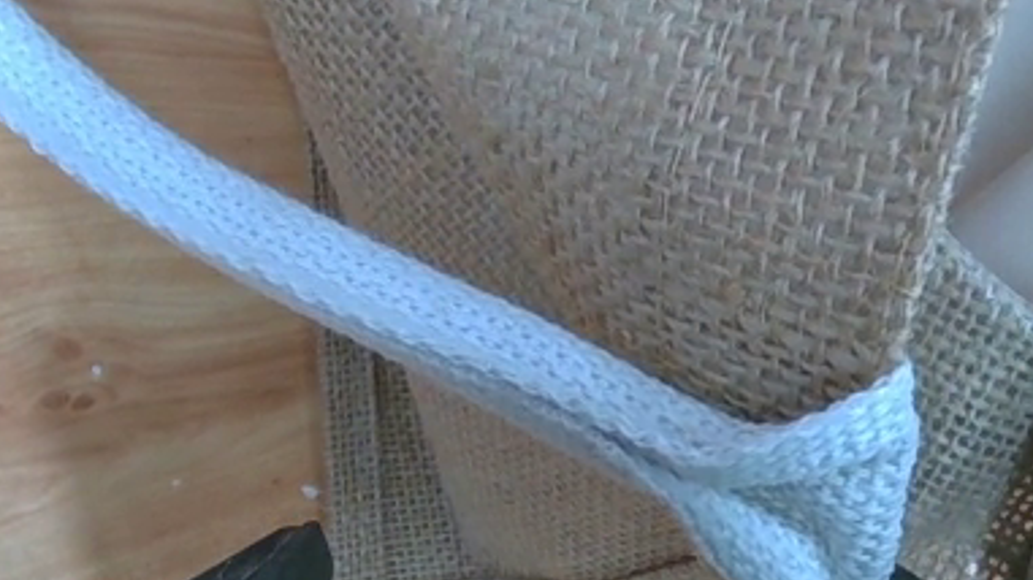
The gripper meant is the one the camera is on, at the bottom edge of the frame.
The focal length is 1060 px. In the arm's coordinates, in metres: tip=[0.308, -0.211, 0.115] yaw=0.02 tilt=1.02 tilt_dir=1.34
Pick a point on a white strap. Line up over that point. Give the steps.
White strap: pixel (795, 508)
Spot straight below the gripper: (580, 566)
Gap right in the image: about 0.005 m
Gap up in the image: about 0.008 m
Image right, in the arm's axes = (cos(yaw), sin(yaw)) = (cos(0.02), sin(0.02)) = (1.000, 0.020)
Image up, in the arm's axes = (-sin(yaw), cos(yaw)) = (-0.020, 1.000)
Move = gap right * image right + gap up * image up = 0.005 * (1.000, 0.020) + 0.008 * (-0.020, 1.000) = (0.005, 0.008) m
New position = tip + move = (0.308, -0.211) + (0.005, 0.008) = (0.313, -0.203) m
Length of the move = sqrt(0.005^2 + 0.008^2) = 0.009 m
Lined up already (within 0.02 m)? 0.009 < 0.02, so yes
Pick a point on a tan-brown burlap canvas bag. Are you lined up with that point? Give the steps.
Tan-brown burlap canvas bag: pixel (633, 44)
Spot straight below the gripper: (580, 566)
Gap right in the image: about -0.014 m, after correcting for the viewing angle (in raw pixels, the point is right of the landing spot)
Gap up in the image: about 0.055 m
Image right, in the arm's axes = (cos(yaw), sin(yaw)) = (cos(0.02), sin(0.02)) = (1.000, 0.020)
Image up, in the arm's axes = (-sin(yaw), cos(yaw)) = (-0.020, 1.000)
Move = gap right * image right + gap up * image up = -0.014 * (1.000, 0.020) + 0.055 * (-0.020, 1.000) = (-0.015, 0.055) m
New position = tip + move = (0.308, -0.211) + (-0.015, 0.055) = (0.293, -0.156) m
Length of the move = sqrt((-0.015)^2 + 0.055^2) = 0.057 m
Lined up (within 0.02 m)? 0.057 >= 0.02, so no
